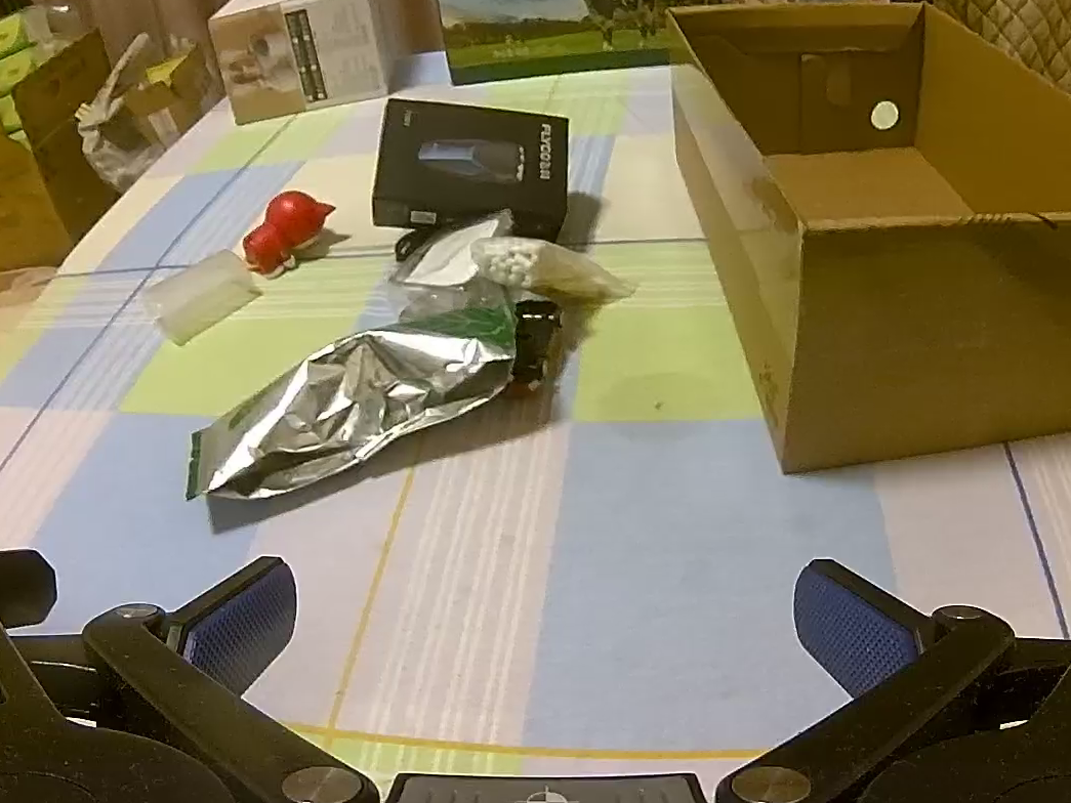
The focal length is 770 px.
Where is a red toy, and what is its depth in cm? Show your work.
Location: (287, 227)
Opposite edges: (257, 272), (309, 195)
Span in the image = √((309 − 257)² + (272 − 195)²) = 93 px
True span ≈ 6.8 cm
Distance from the camera = focal length × true span / span in the image = 770 × 6.8 / 93 = 56.3 cm
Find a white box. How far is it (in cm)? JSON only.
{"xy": [302, 43], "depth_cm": 72.7}
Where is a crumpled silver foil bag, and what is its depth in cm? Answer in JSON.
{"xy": [364, 412], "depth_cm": 37.0}
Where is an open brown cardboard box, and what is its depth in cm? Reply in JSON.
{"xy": [989, 289], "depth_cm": 27.4}
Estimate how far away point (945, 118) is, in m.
0.508
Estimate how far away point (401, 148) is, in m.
0.475
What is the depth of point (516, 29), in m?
0.730
